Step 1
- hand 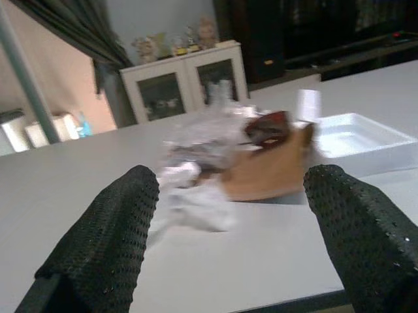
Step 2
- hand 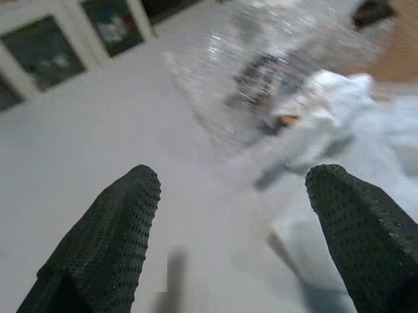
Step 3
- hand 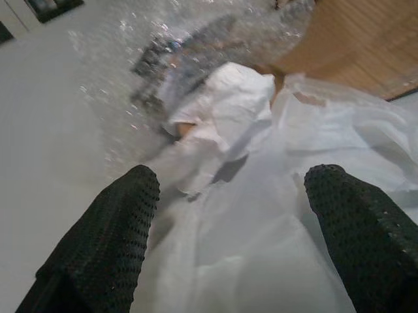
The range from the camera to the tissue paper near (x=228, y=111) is 13 centimetres.
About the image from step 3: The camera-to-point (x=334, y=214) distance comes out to 8 centimetres.
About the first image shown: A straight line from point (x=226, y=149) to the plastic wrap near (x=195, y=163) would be 5 centimetres long.
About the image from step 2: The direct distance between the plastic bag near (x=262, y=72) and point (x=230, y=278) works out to 16 centimetres.
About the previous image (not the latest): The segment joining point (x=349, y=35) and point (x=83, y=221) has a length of 24 centimetres.
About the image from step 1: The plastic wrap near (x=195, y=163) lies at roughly 35 centimetres from the camera.
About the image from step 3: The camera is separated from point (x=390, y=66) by 16 centimetres.
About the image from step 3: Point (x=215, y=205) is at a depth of 13 centimetres.
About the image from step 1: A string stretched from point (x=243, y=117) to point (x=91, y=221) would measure 39 centimetres.
